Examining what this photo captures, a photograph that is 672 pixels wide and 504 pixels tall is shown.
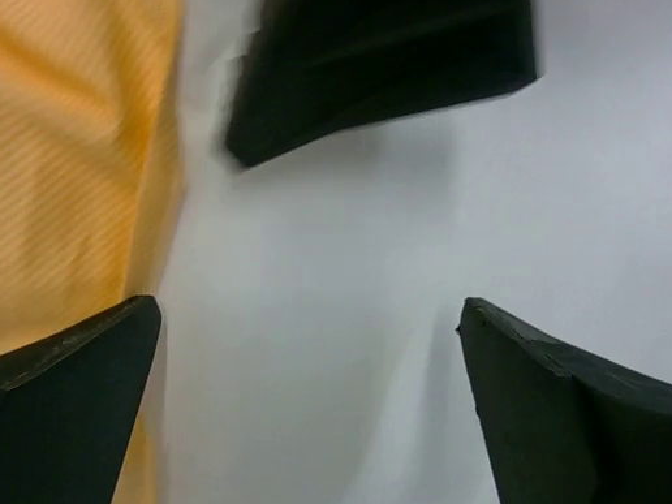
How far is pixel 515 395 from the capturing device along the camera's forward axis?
10.8 cm

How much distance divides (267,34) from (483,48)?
0.050 meters

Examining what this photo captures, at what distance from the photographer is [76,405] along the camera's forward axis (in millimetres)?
102

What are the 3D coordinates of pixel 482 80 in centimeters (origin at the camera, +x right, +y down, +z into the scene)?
(3.5, -4.1, 12.1)

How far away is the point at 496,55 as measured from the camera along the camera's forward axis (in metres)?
0.118

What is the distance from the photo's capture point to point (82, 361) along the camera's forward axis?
105 mm

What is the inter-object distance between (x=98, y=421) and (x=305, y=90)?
0.089m

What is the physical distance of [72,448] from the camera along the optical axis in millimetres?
100

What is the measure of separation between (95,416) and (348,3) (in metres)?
0.103

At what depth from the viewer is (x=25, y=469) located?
85mm

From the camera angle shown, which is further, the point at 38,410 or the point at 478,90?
the point at 478,90

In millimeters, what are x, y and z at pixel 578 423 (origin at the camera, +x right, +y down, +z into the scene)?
(39, 27, 81)

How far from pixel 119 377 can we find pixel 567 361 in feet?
0.330

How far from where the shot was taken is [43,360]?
9.6cm

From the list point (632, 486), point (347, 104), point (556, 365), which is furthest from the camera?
point (347, 104)

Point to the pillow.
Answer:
[337, 364]

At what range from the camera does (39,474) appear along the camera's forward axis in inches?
3.51

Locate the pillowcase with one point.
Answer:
(37,167)

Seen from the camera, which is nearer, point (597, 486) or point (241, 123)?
point (597, 486)
